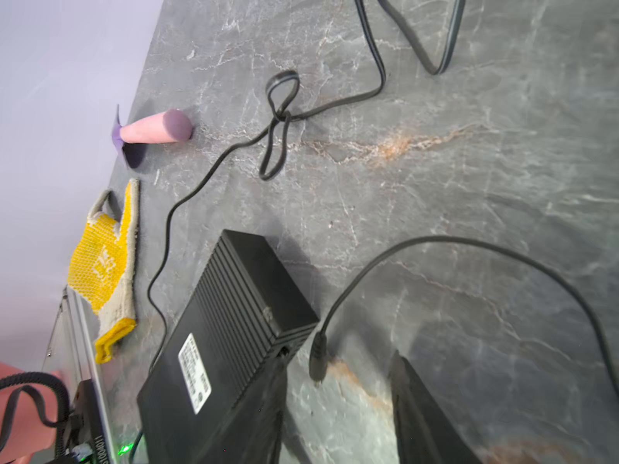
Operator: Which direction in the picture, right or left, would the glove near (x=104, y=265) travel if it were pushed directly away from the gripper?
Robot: Left
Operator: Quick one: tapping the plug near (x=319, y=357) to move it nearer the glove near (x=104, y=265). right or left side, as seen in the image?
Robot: Right
